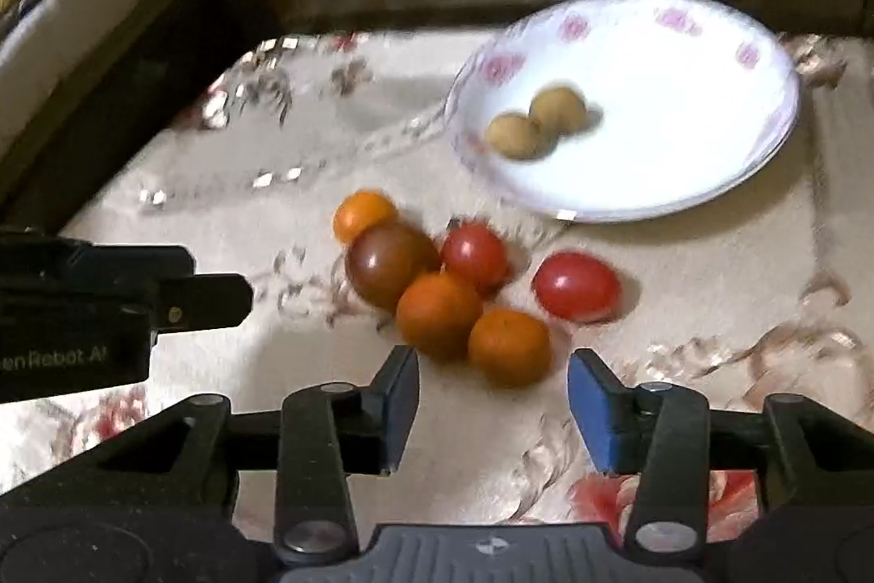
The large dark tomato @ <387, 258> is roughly 38 mm across.
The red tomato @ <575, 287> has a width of 35 mm.
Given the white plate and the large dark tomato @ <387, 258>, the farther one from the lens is the white plate.
